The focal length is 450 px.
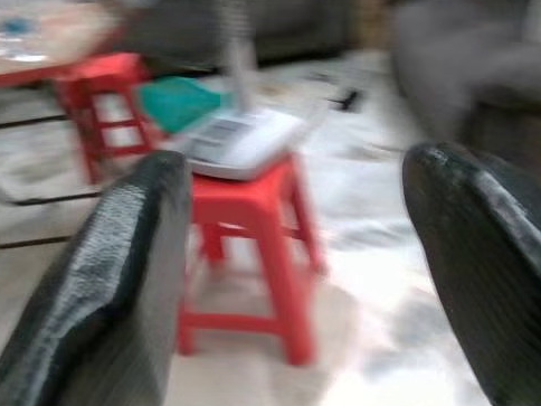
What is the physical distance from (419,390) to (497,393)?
966 mm

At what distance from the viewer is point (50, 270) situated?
0.06 meters

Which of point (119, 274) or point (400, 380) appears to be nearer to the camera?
point (119, 274)

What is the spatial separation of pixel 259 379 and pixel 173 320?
101.4 centimetres

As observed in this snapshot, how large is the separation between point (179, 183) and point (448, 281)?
0.170ft

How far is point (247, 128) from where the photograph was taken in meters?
0.94

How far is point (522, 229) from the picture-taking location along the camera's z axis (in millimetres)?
63

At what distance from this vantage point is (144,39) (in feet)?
2.71

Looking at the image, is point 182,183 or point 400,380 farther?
point 400,380

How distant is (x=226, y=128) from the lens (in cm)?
95.1

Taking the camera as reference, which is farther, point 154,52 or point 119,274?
point 154,52

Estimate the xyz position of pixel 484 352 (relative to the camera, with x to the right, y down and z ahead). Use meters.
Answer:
(0.033, 0.023, 0.072)

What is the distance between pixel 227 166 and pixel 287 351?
1.471ft

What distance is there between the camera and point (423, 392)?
928 mm

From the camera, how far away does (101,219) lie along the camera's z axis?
64 millimetres

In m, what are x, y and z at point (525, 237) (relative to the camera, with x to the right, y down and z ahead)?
(0.034, 0.005, 0.062)

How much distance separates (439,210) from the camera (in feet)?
0.27

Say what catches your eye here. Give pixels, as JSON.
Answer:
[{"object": "bin", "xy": [179, 103]}]
